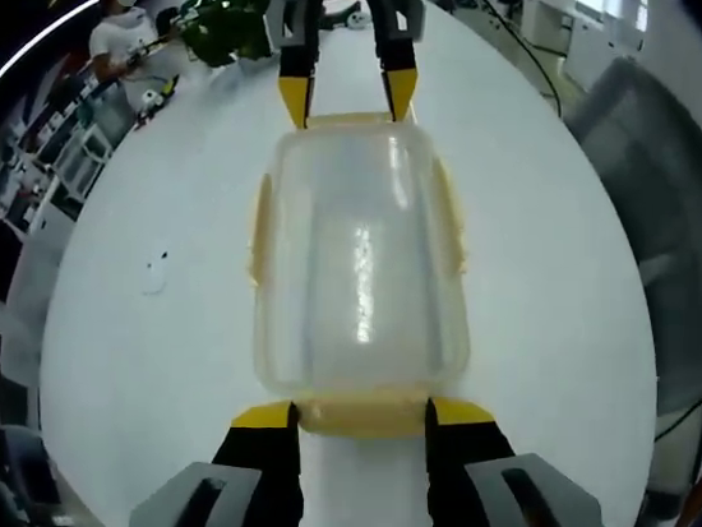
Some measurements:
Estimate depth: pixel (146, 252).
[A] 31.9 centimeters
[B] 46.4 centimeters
A
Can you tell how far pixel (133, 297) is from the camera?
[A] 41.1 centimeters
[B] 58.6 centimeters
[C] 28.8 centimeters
C
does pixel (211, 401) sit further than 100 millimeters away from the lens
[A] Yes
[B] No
A
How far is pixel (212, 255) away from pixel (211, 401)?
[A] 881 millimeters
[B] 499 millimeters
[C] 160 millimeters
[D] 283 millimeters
C
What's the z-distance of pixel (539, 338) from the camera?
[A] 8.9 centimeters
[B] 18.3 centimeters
B
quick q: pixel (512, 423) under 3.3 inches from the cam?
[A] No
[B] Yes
A
